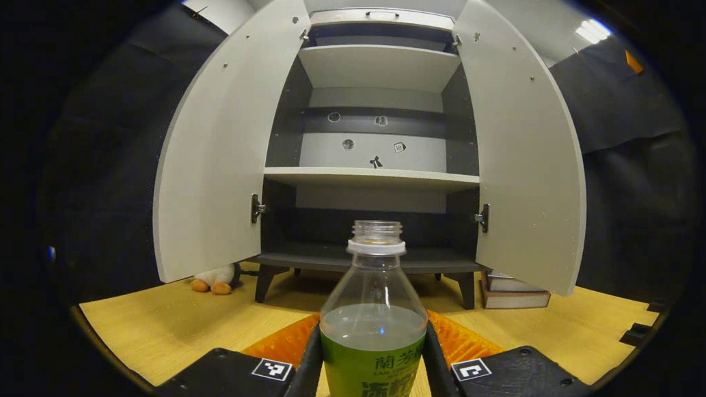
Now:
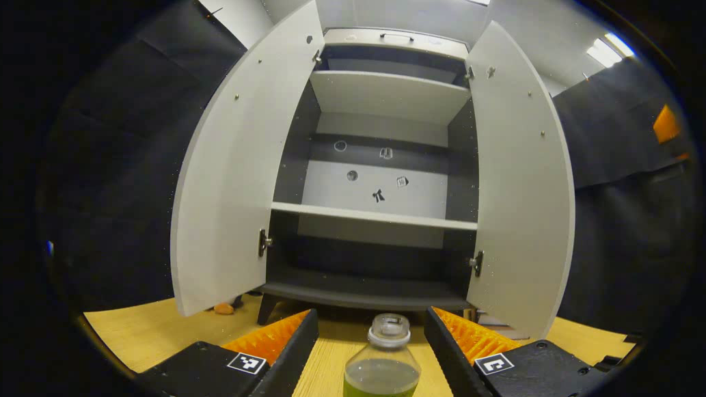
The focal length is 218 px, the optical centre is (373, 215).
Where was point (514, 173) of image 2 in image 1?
[510, 122]
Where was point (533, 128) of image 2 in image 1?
[522, 76]
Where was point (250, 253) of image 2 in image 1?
[241, 219]
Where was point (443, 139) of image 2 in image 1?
[438, 106]
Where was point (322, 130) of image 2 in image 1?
[314, 104]
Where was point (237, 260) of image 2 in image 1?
[227, 227]
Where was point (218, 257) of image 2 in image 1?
[207, 218]
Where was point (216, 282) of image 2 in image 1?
[204, 249]
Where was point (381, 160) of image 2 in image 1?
[376, 128]
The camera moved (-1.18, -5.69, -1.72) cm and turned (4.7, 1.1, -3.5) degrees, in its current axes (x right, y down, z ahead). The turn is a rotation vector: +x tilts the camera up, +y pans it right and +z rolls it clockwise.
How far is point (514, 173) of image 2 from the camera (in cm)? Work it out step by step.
In image 1: (510, 122)
Lens distortion: too large to triangulate
Estimated depth ≈ 32.1 cm
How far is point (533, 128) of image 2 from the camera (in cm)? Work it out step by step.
In image 1: (522, 76)
Lens distortion: too large to triangulate
Estimated depth ≈ 25.4 cm
